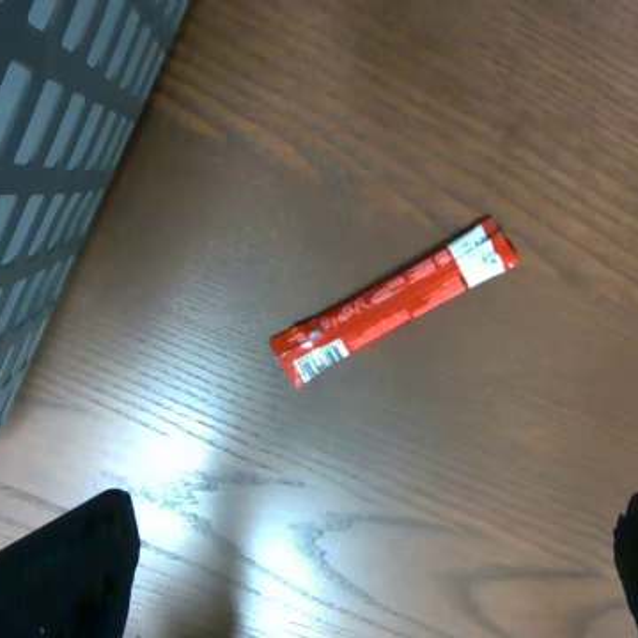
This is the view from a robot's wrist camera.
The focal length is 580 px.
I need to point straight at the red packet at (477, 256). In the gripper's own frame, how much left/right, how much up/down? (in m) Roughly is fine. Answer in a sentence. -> The alignment correction needed for the red packet at (477, 256) in the gripper's frame is 0.06 m right and 0.05 m down.
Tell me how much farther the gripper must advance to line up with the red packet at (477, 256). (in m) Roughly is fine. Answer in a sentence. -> Measured along the approach axis, the fingertips are short of the red packet at (477, 256) by 0.26 m.
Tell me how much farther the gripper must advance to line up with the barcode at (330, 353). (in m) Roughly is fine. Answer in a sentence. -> Measured along the approach axis, the fingertips are short of the barcode at (330, 353) by 0.24 m.
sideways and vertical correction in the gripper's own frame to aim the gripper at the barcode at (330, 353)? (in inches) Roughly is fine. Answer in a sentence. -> The in-plane displacement from the gripper axis to the barcode at (330, 353) amounts to 1 in left and 4 in down.
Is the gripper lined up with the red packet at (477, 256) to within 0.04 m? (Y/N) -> N
